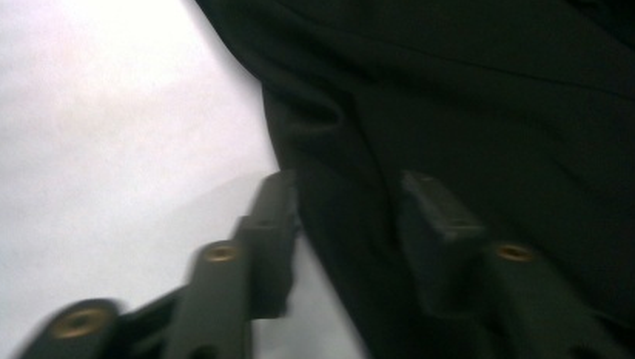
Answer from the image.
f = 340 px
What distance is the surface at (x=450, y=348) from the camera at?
About 0.084 m

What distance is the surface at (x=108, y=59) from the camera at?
About 0.130 m

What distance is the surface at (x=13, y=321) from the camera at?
About 0.096 m

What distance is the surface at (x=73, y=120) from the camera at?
About 0.120 m

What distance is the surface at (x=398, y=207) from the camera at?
About 0.095 m

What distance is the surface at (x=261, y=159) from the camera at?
About 0.116 m

